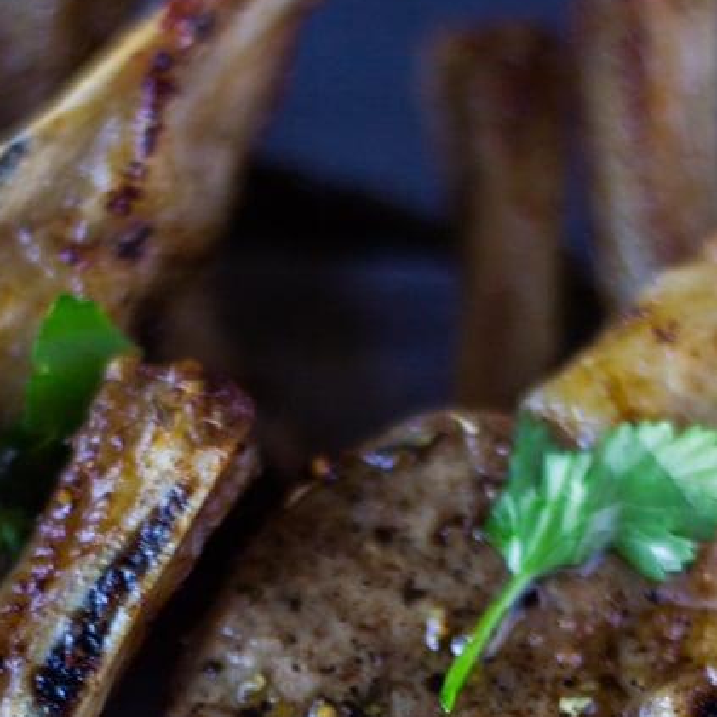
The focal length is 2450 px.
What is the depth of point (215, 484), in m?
0.239
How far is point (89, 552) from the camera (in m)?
0.239
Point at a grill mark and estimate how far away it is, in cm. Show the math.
Location: (99, 615)
Endpoints: (41, 714), (177, 487)
Apparent size = sqrt((177 - 41)^2 + (714 - 487)^2) = 265 px
Physical size ≈ 2.6 cm
Depth = focal length * physical size / apparent size = 2450 * 2.6 / 265 = 24.0 cm
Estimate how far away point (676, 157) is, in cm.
31.4
